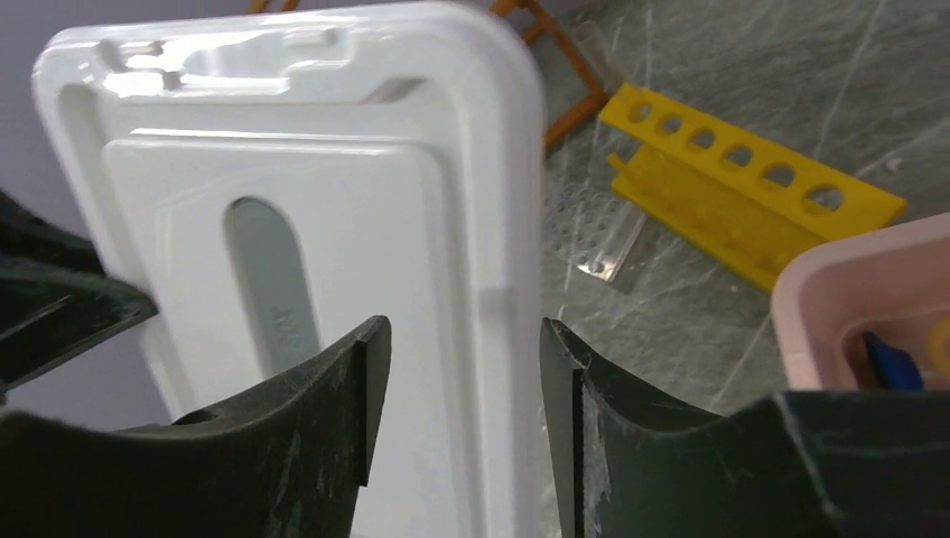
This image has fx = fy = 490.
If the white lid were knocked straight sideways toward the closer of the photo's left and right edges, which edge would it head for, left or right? left
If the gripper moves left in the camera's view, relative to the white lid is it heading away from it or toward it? toward it
